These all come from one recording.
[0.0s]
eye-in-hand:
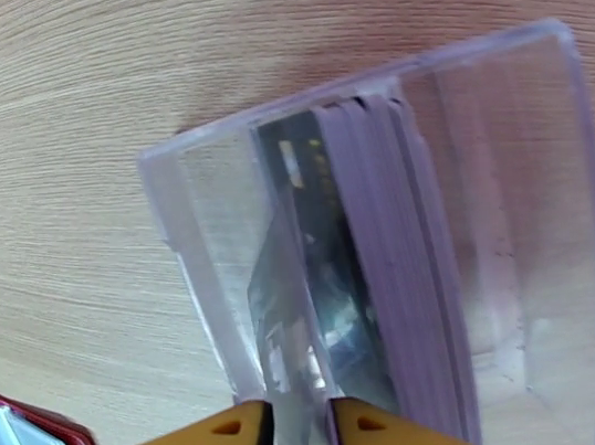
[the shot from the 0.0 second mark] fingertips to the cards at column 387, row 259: right 1.8 cm, up 2.4 cm and forward 2.6 cm
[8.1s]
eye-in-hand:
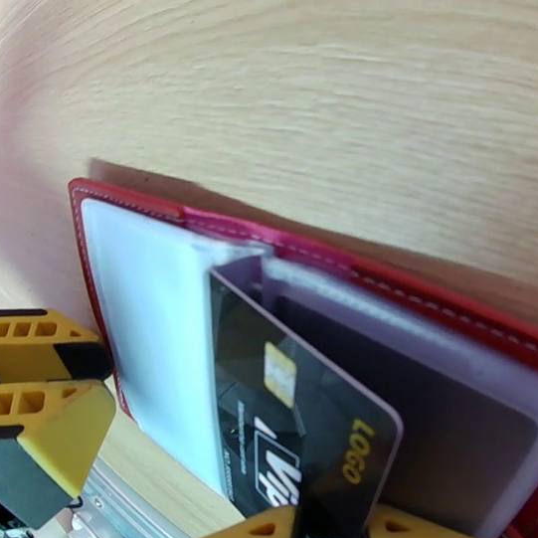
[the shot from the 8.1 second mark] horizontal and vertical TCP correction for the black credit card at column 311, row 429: left 0.5 cm and up 3.0 cm
